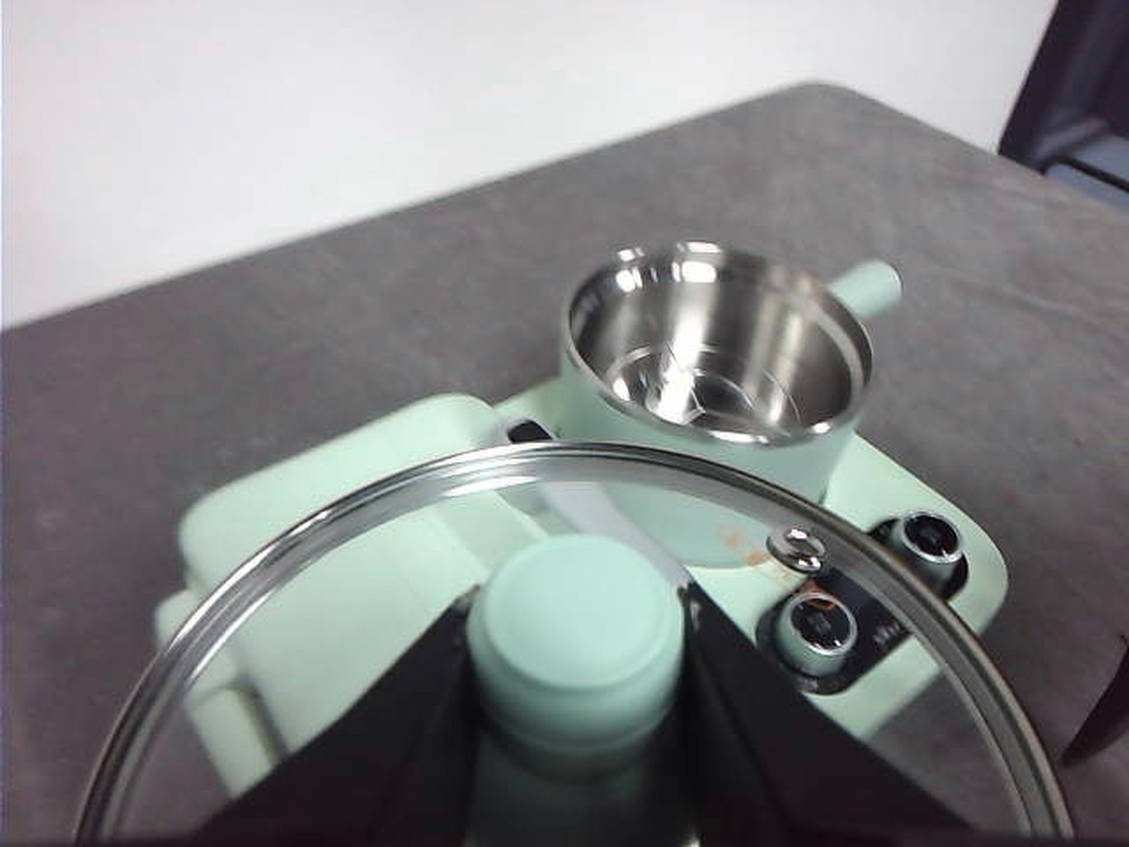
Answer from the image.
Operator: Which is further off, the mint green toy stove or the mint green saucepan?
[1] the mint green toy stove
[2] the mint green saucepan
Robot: 2
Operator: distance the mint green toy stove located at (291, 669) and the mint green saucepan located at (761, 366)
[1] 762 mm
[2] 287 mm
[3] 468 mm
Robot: 2
